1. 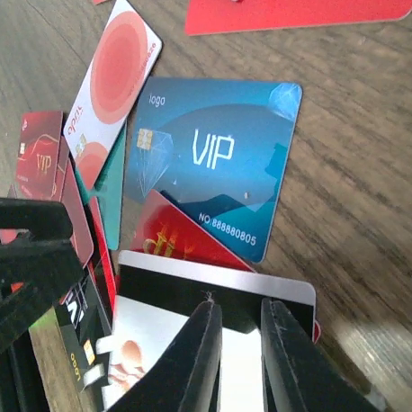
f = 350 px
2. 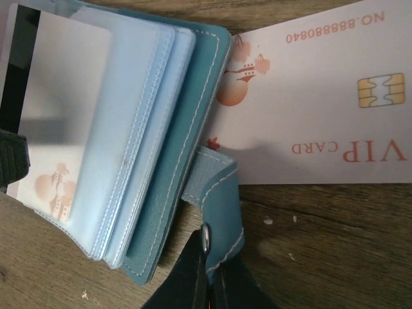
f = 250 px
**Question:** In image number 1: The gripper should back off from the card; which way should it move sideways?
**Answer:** Right

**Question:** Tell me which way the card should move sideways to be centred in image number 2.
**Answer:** Left

